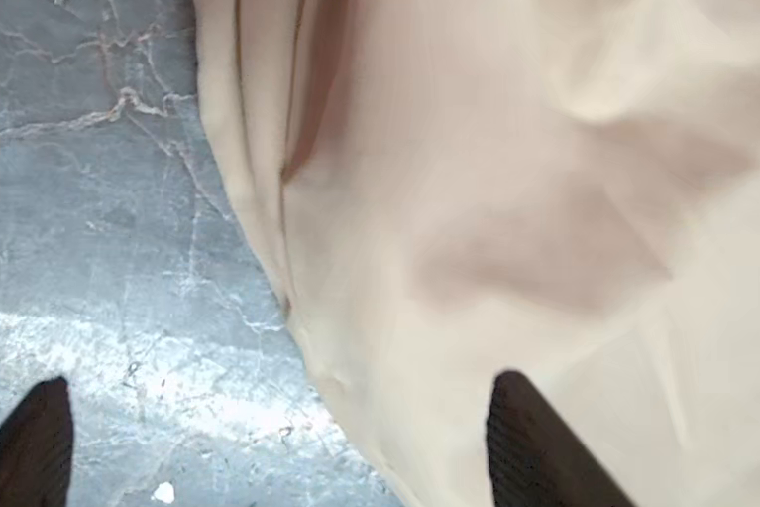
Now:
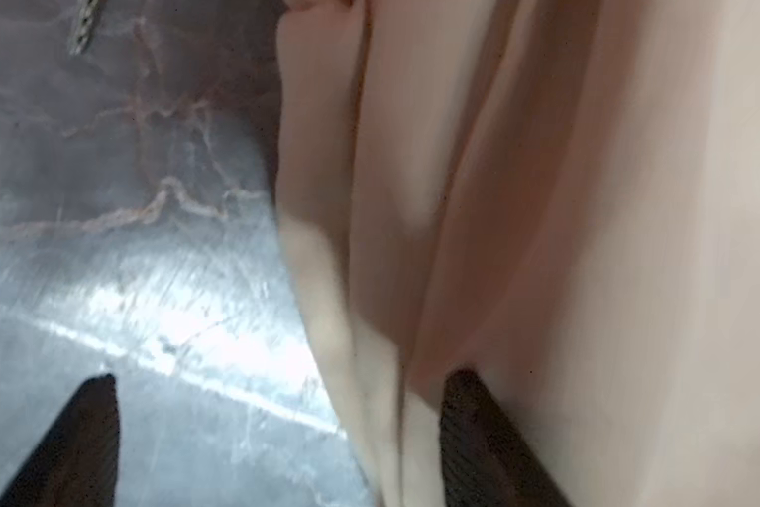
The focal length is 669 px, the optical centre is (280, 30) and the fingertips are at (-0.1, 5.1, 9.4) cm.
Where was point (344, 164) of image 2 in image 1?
[234, 46]
